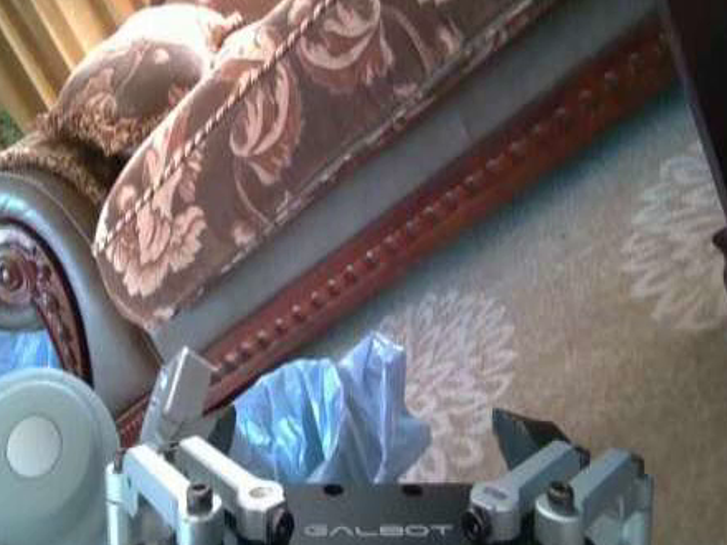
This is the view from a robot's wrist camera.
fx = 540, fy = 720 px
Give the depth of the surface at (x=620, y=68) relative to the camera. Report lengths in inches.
about 33.1 in
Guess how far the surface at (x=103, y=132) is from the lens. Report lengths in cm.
about 98.6 cm
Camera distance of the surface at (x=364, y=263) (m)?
about 0.956 m
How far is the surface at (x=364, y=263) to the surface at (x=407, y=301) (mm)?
about 141 mm
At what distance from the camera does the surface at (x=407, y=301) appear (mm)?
about 1056 mm
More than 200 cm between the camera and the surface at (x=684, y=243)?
nope
